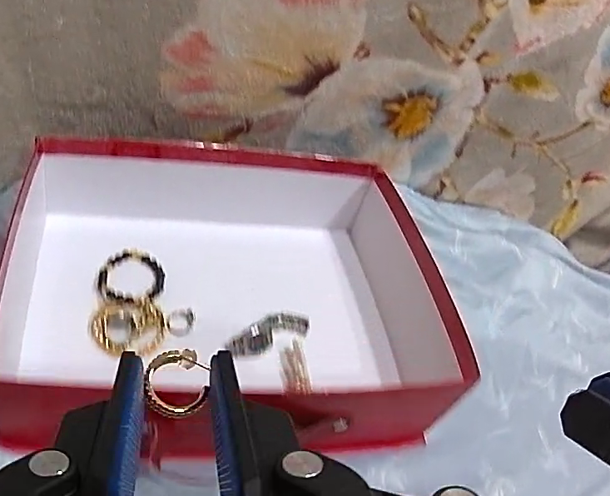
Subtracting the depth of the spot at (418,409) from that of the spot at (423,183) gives 280mm.
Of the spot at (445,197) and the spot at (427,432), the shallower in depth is the spot at (427,432).
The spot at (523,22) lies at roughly 469mm from the camera.
